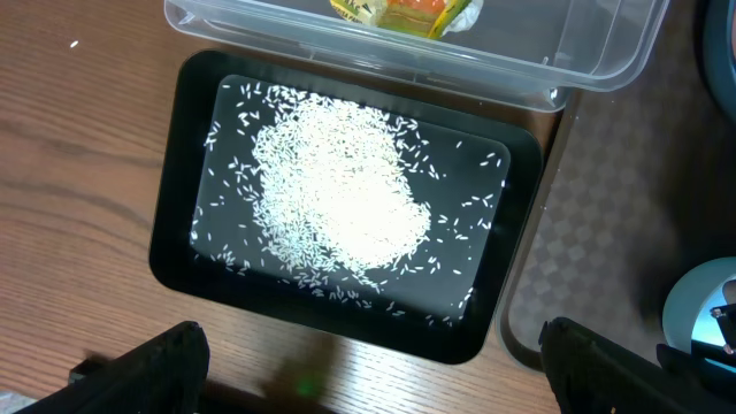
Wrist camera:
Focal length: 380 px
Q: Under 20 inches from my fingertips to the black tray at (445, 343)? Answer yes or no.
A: yes
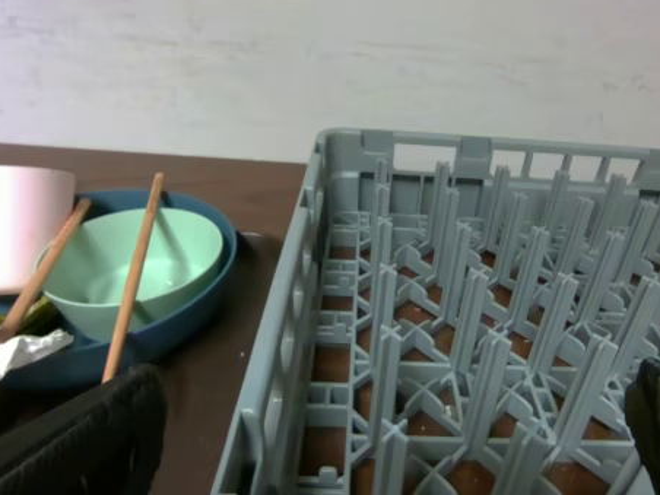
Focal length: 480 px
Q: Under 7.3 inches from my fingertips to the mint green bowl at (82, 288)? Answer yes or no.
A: no
